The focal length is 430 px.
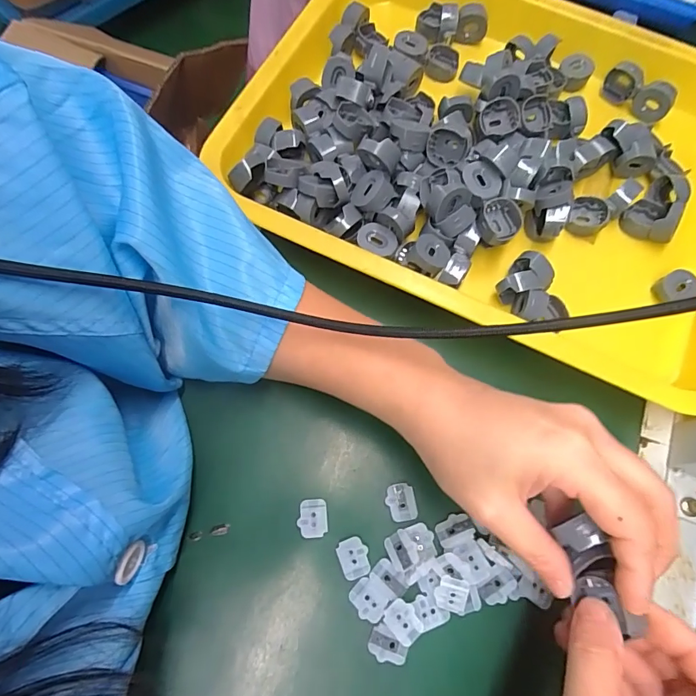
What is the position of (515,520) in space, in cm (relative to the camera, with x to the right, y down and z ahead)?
(7.6, 8.0, 19.2)

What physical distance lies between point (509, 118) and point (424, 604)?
33.4 centimetres

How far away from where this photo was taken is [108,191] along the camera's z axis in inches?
8.86

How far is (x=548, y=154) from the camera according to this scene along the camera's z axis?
0.298 metres

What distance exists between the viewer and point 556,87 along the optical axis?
0.362 meters

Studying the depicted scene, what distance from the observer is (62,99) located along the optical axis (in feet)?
0.710

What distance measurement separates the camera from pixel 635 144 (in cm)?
32.6

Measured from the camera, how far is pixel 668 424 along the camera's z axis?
0.283m

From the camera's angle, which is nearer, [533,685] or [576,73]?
[533,685]

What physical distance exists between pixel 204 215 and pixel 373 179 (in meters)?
0.123

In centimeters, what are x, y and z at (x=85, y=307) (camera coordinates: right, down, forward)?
(-11.6, -1.7, 19.0)

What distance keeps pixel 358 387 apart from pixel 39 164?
0.551 feet

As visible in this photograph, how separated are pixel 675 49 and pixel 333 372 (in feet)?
1.274

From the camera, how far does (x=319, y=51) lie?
1.148 feet

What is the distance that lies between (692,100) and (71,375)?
0.500 m

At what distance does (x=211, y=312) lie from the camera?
0.757ft

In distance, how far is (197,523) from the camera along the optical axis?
0.252 meters

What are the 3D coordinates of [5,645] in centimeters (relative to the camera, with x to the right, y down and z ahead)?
(-12.7, 11.1, 15.3)

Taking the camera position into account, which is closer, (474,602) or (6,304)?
(6,304)

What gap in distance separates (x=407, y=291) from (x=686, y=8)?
14.94 inches

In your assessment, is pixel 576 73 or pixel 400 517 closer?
pixel 400 517

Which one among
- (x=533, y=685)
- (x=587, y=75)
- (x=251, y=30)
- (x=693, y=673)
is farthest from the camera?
(x=251, y=30)

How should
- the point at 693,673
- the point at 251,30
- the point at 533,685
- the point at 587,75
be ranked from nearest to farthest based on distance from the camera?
the point at 693,673
the point at 533,685
the point at 587,75
the point at 251,30
